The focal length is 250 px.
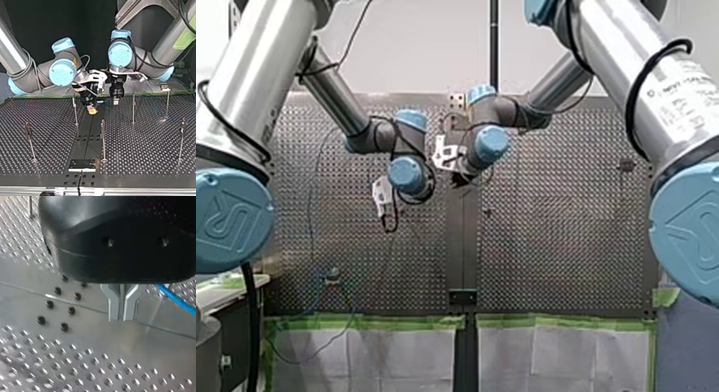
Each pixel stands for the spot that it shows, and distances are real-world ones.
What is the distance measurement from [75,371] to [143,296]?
6.45 inches

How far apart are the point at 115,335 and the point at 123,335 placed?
11mm

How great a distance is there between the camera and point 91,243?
8.1 cm

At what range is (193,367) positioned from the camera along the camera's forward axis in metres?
0.30

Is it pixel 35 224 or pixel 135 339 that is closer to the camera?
pixel 135 339

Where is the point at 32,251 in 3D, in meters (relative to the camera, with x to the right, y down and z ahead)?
(-0.110, -0.072, 0.420)

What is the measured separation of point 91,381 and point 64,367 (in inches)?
1.31

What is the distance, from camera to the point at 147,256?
0.279 feet

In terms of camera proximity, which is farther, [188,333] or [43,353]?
[188,333]

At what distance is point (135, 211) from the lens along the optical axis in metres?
0.07

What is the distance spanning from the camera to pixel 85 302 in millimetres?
351

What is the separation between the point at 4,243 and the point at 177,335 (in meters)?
0.31

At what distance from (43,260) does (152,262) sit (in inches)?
13.37

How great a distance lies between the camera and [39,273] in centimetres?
37.9

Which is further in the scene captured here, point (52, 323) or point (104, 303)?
point (104, 303)

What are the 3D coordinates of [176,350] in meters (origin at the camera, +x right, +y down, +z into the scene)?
(0.100, 0.072, 0.312)

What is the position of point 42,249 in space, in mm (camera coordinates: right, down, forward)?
(-95, -76, 427)

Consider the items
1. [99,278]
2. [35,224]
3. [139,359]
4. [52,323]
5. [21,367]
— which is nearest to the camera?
[99,278]

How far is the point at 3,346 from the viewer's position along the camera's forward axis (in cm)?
28.1

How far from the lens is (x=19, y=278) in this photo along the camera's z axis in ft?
1.20

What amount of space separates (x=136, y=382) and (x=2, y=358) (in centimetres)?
14.8

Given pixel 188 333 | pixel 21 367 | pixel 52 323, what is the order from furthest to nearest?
pixel 188 333
pixel 52 323
pixel 21 367

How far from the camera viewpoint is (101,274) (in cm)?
9.2
